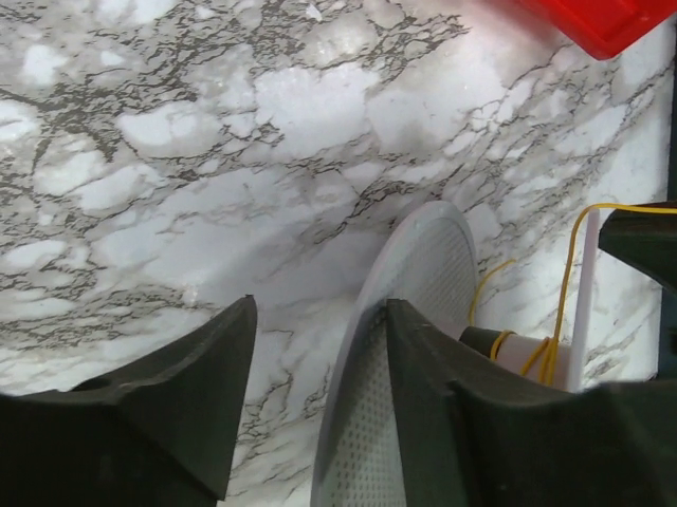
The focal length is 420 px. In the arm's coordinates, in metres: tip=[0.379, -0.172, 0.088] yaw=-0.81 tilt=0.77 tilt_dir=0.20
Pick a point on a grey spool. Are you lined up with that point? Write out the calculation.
Grey spool: at (424, 266)
Going straight down, the gripper lands at: (265, 265)
Error right in the picture ≈ 0.063 m
Error up in the picture ≈ 0.002 m
Picture right, in the arm's axes = (cos(yaw), sin(yaw)) = (cos(-0.81), sin(-0.81)) = (0.689, -0.724)
Picture up, in the arm's axes = (-sin(yaw), cos(yaw)) = (0.724, 0.689)
Move = error right × picture right + error up × picture up = 0.063 × (0.689, -0.724) + 0.002 × (0.724, 0.689) = (0.045, -0.044) m
Target = tip + move = (0.379, -0.172) + (0.045, -0.044) = (0.424, -0.216) m
Length of the move = √(0.045² + (-0.044)²) = 0.063 m
Lined up (within 0.02 m)? 0.063 ≥ 0.02, so no
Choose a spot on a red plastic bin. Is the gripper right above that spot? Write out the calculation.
Red plastic bin: at (603, 26)
Going straight down, the gripper lands at: (265, 265)
Error right in the picture ≈ 0.182 m
Error up in the picture ≈ 0.122 m
Picture right, in the arm's axes = (cos(yaw), sin(yaw)) = (cos(-0.81), sin(-0.81)) = (0.689, -0.724)
Picture up, in the arm's axes = (-sin(yaw), cos(yaw)) = (0.724, 0.689)
Move = error right × picture right + error up × picture up = 0.182 × (0.689, -0.724) + 0.122 × (0.724, 0.689) = (0.214, -0.048) m
Target = tip + move = (0.379, -0.172) + (0.214, -0.048) = (0.593, -0.220) m
Length of the move = √(0.214² + (-0.048)²) = 0.219 m
Lined up (within 0.02 m)? 0.219 ≥ 0.02, so no
